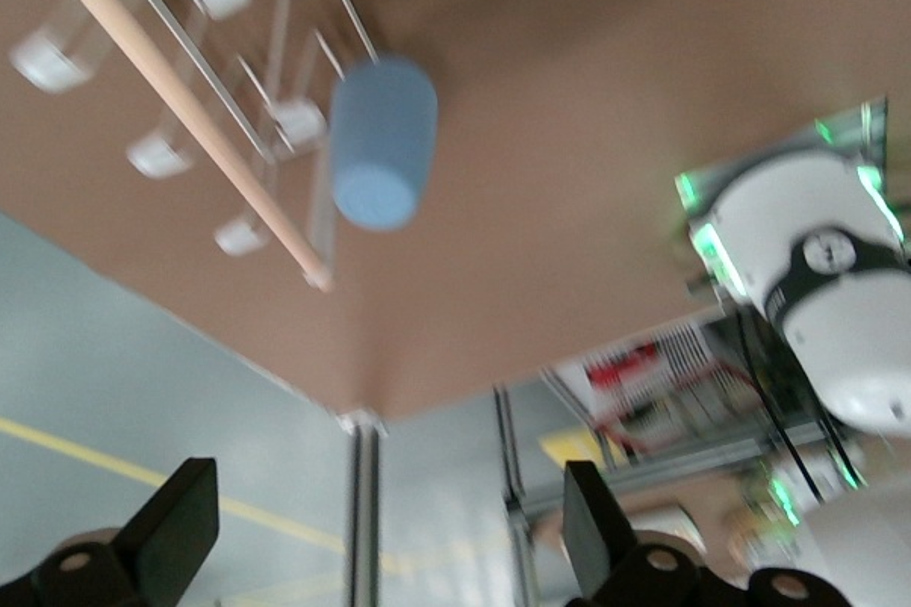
L/R offset to the wooden rod from the tips? Use mm. Roughly is fine. Left: 80 millimetres
Must the jaws be moved left so they line up with the light-blue cup? Yes
I want to point straight at the wooden rod. In my camera view, up or down? Up
In the wrist cam, what up/down offset separates the end effector's pointing axis from the light-blue cup? Use mm. Roughly is fine. Up: 111 millimetres
Distance the end effector must still advance to draw level with the wooden rod? Use mm. Roughly is fine. ~48 millimetres
